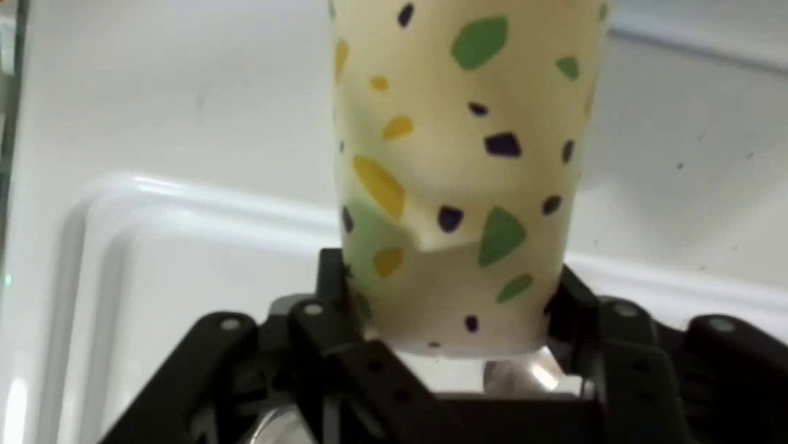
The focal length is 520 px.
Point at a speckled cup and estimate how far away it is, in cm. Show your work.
Position in the image: (469, 173)
Edge pixels: (337, 163), (580, 163)
Apparent span = 580 - 337 = 243 px
Actual span ~ 6.3 cm
Distance = focal length * actual span / apparent span = 520 * 6.3 / 243 = 13.5 cm
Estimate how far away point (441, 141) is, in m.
0.125
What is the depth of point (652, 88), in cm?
25.0
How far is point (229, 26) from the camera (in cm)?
22.5
